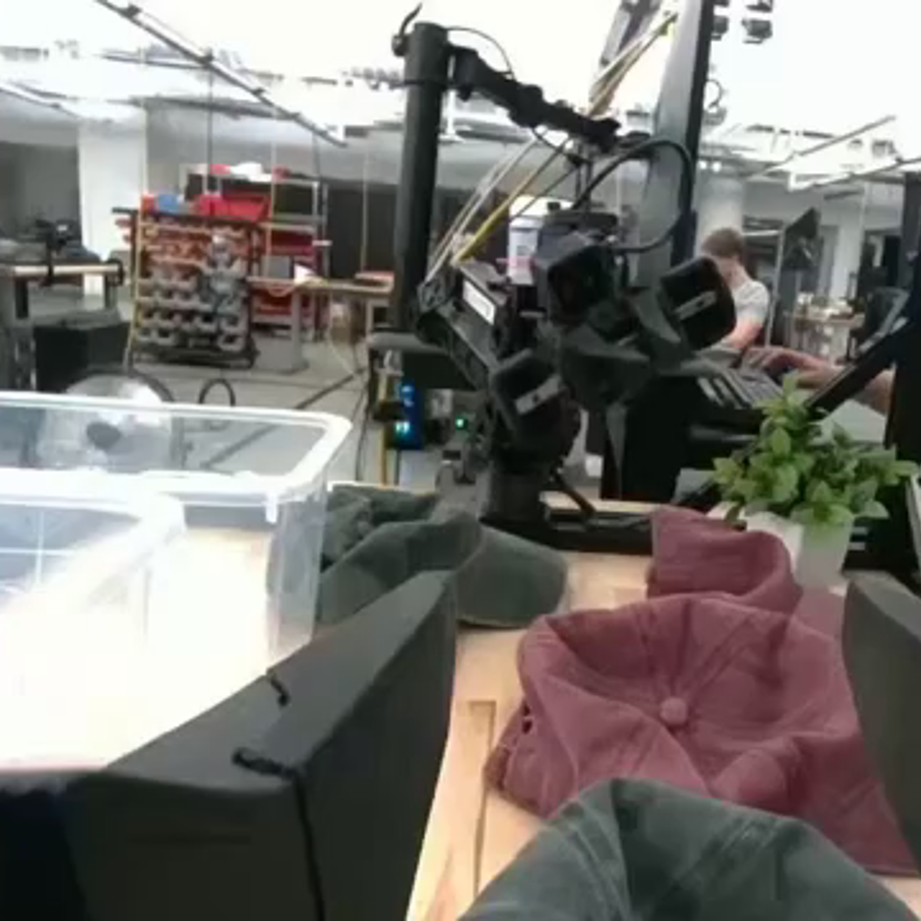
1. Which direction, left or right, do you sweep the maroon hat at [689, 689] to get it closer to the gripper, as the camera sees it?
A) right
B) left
B) left
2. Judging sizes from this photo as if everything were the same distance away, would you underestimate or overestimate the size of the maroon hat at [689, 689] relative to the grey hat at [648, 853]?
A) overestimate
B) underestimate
B) underestimate
